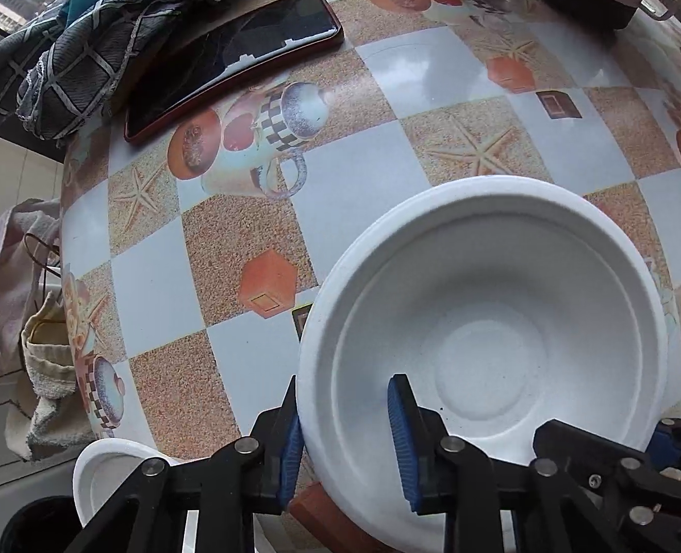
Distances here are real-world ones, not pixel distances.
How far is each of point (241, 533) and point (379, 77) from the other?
19.4 cm

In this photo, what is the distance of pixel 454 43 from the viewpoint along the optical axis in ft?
0.472

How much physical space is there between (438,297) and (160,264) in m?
0.144

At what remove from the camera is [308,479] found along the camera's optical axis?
0.421ft

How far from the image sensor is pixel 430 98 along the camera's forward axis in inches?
5.55

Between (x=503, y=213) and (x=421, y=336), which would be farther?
(x=421, y=336)

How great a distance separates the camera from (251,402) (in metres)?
0.138

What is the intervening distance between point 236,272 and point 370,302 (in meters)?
0.075

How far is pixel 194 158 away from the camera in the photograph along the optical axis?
16.3cm

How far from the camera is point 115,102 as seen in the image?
0.171 meters

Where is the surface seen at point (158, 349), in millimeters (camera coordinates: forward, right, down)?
(151, -101, 38)

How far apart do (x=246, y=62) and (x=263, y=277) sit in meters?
0.137

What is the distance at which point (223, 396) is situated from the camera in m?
0.141

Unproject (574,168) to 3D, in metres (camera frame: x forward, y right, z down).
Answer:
(0.123, 0.117, -0.058)

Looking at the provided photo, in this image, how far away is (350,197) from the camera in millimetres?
141

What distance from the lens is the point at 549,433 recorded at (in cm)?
8.4

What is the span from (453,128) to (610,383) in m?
0.135

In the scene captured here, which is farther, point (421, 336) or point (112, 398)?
point (112, 398)

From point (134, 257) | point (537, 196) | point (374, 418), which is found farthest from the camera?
point (134, 257)

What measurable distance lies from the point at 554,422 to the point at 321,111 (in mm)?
175

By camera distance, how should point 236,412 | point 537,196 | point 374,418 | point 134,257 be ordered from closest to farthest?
point 537,196 < point 374,418 < point 236,412 < point 134,257

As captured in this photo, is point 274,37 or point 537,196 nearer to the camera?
point 537,196

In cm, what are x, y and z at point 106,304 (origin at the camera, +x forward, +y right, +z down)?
(16.2, -14.9, 1.4)
